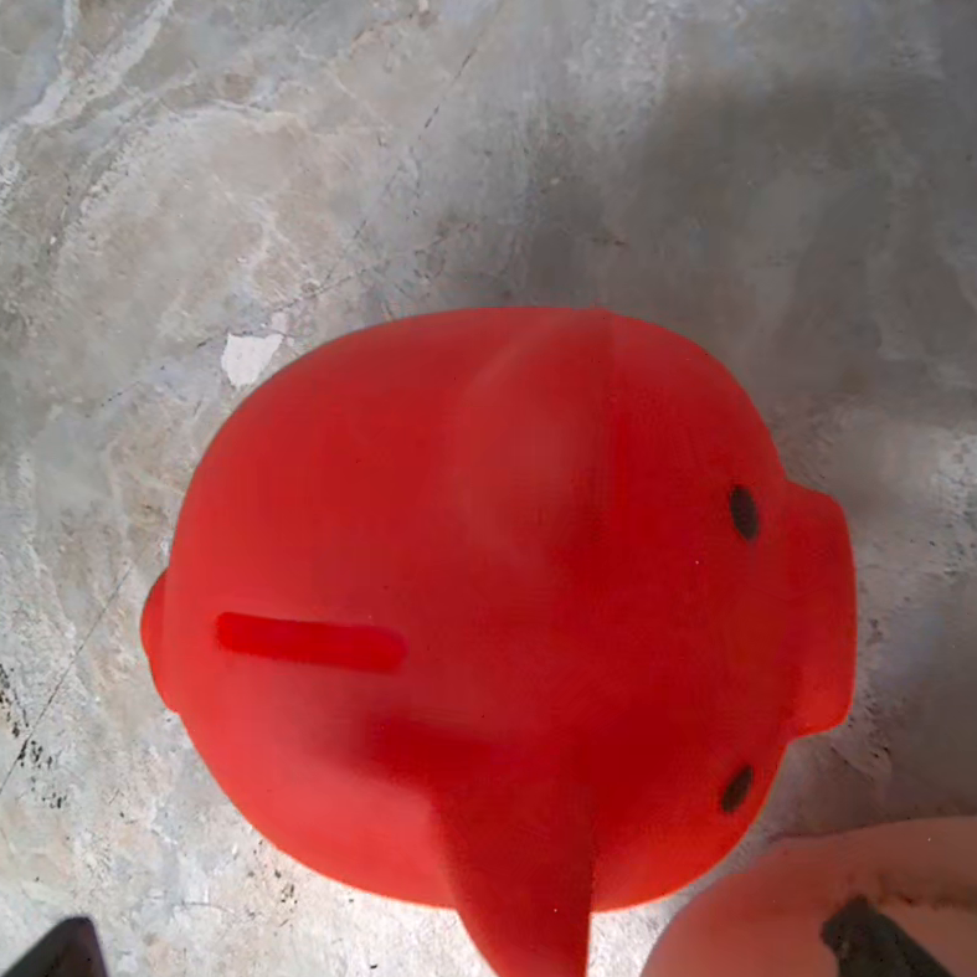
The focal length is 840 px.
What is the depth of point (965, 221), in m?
0.184
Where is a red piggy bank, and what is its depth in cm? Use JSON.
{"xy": [500, 607], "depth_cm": 11.1}
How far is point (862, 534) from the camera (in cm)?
19.2
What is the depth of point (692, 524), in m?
0.117
